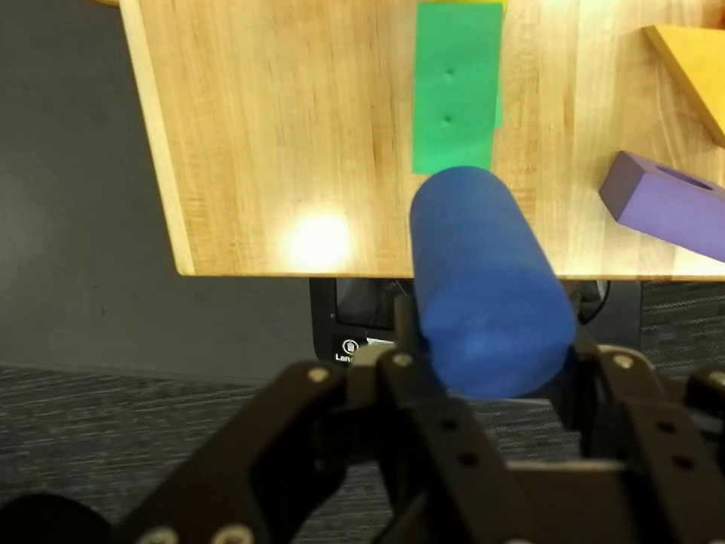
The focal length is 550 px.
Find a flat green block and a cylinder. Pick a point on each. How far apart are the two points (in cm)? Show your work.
Flat green block: pixel (458, 87), depth ≈ 24.7 cm
Cylinder: pixel (485, 287), depth ≈ 13.8 cm
Offset across the image ≈ 8.7 cm
Depth offset = 24.7 - 13.8 = 10.9 cm
Straight-line distance = sqrt(offset across the image^2 + depth offset^2) = sqrt(8.7^2 + 10.9^2) = 13.9 cm
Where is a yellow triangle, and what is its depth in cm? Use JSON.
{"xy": [720, 75], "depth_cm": 35.1}
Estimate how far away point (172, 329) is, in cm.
184.7
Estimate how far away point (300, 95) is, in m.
0.457
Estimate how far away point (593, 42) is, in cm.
39.5
